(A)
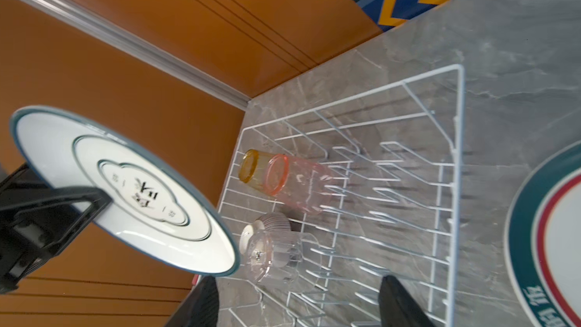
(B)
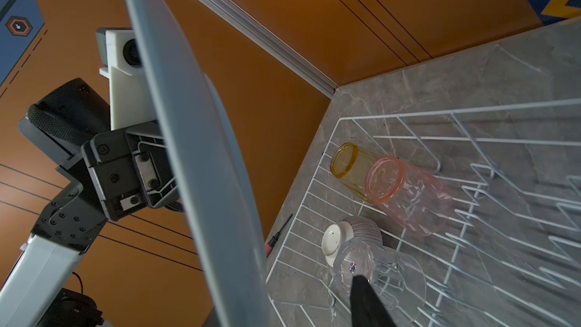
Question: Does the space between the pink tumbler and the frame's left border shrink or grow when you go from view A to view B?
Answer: grow

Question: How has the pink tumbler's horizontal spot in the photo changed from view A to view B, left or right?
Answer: right

